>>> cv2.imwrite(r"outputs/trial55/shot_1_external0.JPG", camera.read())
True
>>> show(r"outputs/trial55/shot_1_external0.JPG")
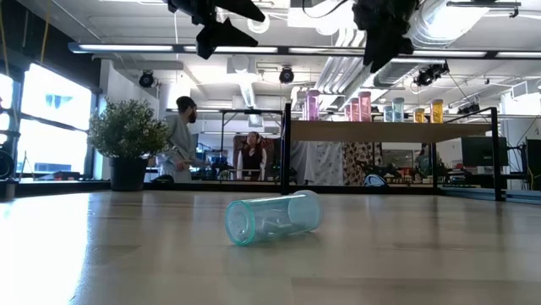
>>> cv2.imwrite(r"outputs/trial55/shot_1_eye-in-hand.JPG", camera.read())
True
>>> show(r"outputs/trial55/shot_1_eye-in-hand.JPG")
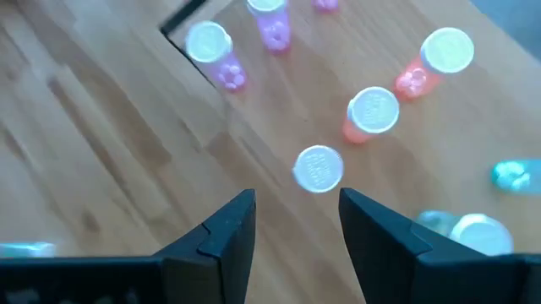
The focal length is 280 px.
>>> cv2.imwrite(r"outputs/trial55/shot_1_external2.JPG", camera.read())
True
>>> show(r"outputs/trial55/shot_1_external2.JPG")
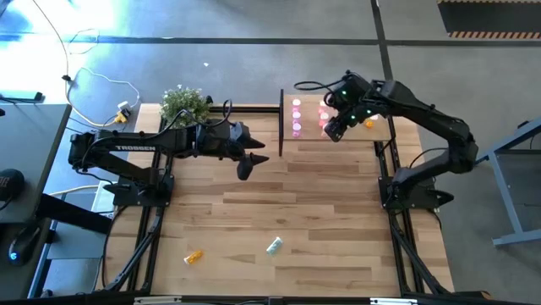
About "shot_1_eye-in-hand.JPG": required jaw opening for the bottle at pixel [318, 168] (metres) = 0.03
